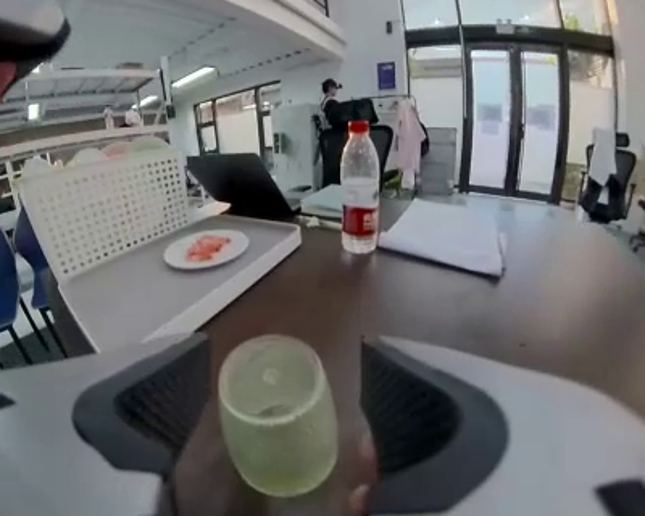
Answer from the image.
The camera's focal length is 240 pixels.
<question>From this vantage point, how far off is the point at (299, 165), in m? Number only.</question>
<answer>3.93</answer>
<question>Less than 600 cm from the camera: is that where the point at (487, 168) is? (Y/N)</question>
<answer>Y</answer>
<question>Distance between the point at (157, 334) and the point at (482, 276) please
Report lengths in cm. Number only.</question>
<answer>44</answer>
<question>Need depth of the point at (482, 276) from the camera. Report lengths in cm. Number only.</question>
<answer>36</answer>
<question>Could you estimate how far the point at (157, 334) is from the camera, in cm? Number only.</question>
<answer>21</answer>
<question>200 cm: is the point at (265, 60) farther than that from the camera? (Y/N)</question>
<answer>Y</answer>
